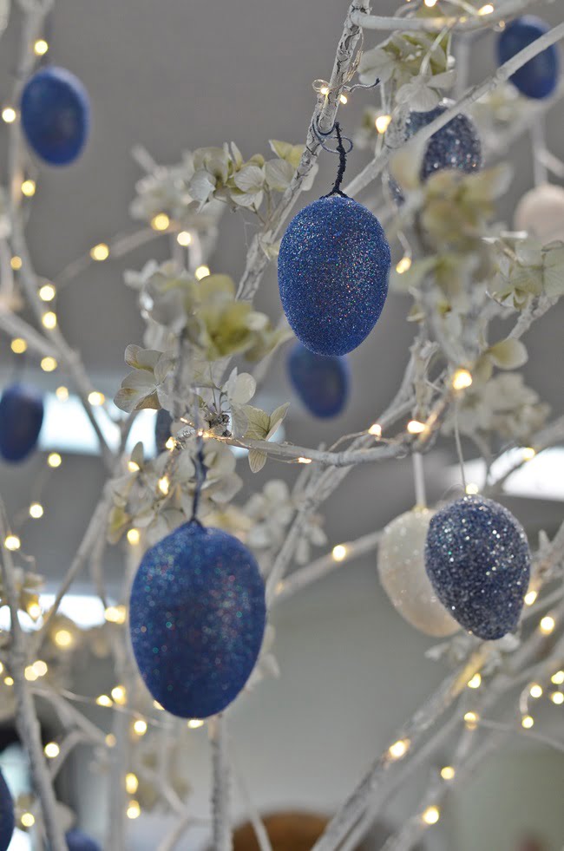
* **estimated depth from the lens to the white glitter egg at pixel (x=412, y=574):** 684 mm.
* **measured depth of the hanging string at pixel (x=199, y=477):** 529 mm.
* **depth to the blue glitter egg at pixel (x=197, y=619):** 516 mm.
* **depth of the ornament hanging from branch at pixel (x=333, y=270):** 554 mm.
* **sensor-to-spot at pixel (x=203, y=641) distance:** 517 mm.
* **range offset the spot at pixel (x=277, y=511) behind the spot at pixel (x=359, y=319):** 335 mm.
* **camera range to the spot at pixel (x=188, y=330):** 502 mm.
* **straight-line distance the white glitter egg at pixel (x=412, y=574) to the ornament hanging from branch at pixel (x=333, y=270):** 179 mm.
